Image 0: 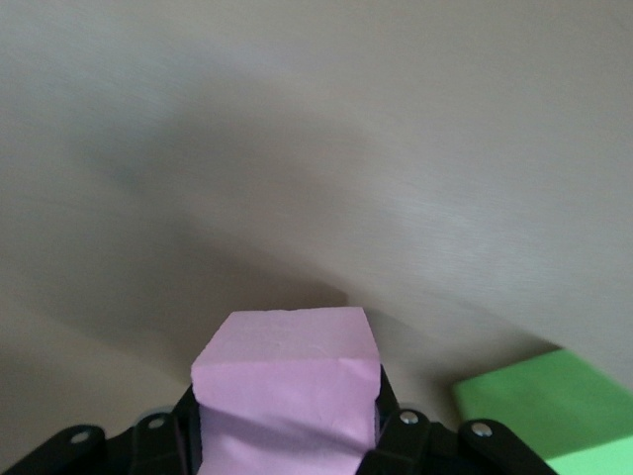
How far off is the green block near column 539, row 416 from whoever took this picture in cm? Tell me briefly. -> Close to 16.1 cm.
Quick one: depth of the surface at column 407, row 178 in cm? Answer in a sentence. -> Its depth is about 18.6 cm.
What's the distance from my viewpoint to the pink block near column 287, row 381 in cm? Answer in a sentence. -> The pink block near column 287, row 381 sits about 12.2 cm away.
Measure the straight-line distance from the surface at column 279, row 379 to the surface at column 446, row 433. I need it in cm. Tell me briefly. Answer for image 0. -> Best guess: 5.3 cm.
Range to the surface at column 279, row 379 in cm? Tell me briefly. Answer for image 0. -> Close to 12.2 cm.
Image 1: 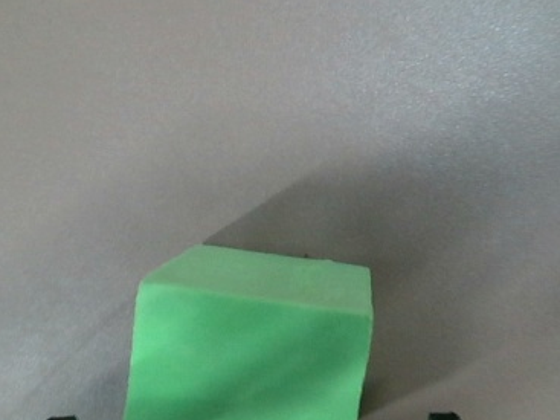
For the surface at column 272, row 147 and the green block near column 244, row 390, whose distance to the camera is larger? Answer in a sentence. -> The surface at column 272, row 147 is the more distant one.
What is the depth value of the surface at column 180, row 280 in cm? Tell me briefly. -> About 15.6 cm from the camera.
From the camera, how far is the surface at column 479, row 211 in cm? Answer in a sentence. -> The camera is 19.5 cm from the surface at column 479, row 211.
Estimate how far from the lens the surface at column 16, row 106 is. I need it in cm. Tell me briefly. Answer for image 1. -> Close to 21.6 cm.
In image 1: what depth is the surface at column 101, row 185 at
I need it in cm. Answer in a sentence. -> That's 21.4 cm.
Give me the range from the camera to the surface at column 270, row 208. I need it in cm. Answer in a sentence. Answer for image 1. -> The camera is 20.5 cm from the surface at column 270, row 208.
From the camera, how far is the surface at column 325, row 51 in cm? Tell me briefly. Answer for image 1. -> Roughly 19.7 cm from the viewpoint.
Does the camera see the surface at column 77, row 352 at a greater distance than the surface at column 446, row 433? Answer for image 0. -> yes
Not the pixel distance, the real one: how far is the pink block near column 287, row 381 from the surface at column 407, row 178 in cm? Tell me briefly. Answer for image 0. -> Roughly 11.2 cm.
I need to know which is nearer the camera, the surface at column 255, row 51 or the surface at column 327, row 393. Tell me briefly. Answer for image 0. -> The surface at column 327, row 393.
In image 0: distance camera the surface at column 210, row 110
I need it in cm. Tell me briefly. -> Roughly 18.2 cm.
